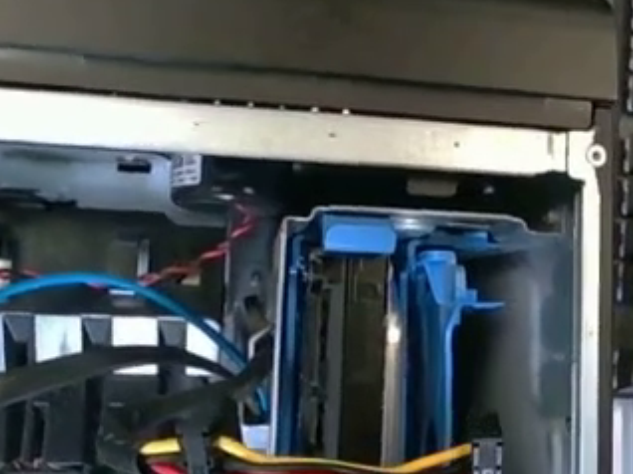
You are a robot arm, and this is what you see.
how far away is the spot at pixel (215, 16) from the camera in this shot
[1] 4.5 inches [2] 6.7 inches

2

What's the spatial distance between the disk seen at (373, 319) and the spot at pixel (96, 134)?
[1] 1.0 inches [2] 1.5 inches [3] 2.9 inches [4] 2.1 inches

3

How far is the spot at pixel (584, 212) from me, looking through this camera?
[1] 4.7 inches [2] 6.9 inches

2

Q: distance between the spot at pixel (14, 289) and the spot at pixel (18, 138)?
[1] 1.0 inches [2] 2.0 inches

2

